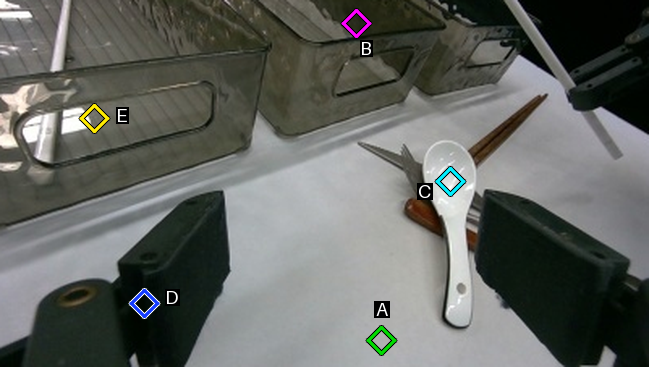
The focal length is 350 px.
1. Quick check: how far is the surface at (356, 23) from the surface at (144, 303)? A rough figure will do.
36 cm
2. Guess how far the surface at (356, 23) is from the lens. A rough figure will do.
37 cm
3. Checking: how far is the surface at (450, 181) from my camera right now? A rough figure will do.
25 cm
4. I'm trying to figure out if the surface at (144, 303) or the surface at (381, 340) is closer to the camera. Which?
The surface at (144, 303)
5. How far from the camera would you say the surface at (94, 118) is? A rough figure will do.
22 cm
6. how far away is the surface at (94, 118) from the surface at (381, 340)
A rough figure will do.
21 cm
